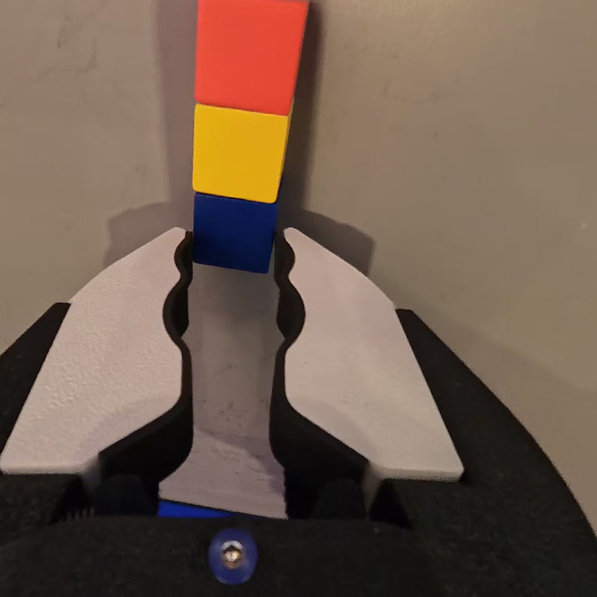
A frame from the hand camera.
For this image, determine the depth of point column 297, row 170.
Roughly 141 millimetres.
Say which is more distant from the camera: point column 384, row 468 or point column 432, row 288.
The farther one is point column 432, row 288.
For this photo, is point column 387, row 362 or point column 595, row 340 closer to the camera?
Point column 387, row 362 is closer to the camera.
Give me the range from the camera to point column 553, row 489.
Somewhere near 70 millimetres.
